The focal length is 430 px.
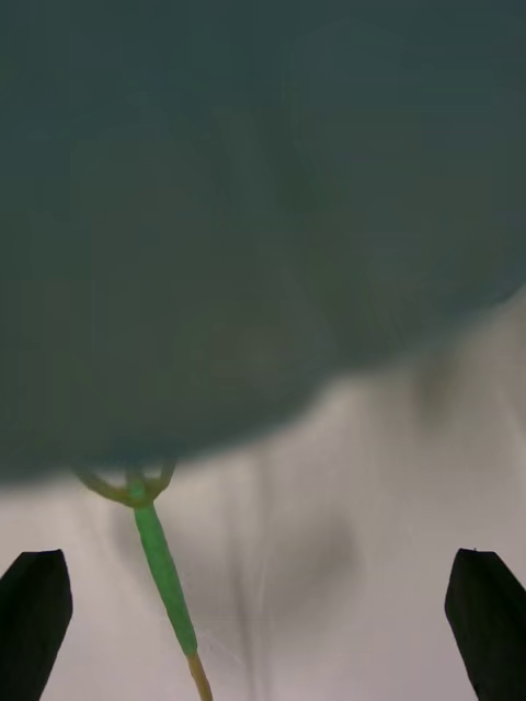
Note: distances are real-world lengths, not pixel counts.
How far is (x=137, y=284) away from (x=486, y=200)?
10.4 cm

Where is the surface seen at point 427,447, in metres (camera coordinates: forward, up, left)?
(0.131, -0.030, -0.051)

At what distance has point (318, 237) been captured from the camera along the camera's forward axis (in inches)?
4.90

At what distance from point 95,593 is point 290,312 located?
10.6cm

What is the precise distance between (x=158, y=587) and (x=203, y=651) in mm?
28

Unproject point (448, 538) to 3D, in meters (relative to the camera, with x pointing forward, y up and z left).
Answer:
(0.137, -0.060, -0.060)

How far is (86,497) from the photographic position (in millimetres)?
128

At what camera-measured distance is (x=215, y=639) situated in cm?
13.8

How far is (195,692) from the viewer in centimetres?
14.1

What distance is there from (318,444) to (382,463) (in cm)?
2.1

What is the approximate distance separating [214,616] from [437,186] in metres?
0.149

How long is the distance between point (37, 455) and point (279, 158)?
0.112 m

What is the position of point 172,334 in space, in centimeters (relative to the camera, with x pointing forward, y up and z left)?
(12.6, 0.5, 2.6)

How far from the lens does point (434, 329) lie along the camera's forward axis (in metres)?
0.126

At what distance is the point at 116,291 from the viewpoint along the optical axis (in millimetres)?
124

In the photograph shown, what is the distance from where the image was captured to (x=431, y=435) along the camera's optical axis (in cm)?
13.1

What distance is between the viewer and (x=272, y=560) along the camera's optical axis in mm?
135

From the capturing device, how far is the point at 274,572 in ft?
0.444
